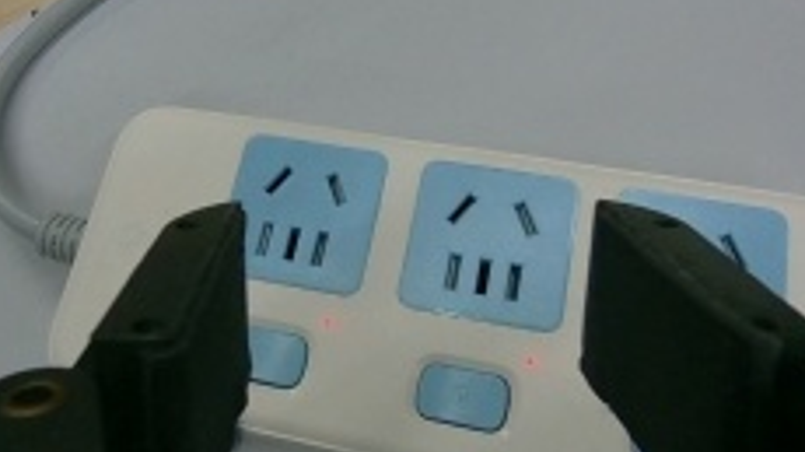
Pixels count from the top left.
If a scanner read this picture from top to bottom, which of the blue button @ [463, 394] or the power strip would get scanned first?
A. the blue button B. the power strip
B
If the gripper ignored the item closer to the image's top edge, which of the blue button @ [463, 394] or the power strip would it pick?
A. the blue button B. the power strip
A
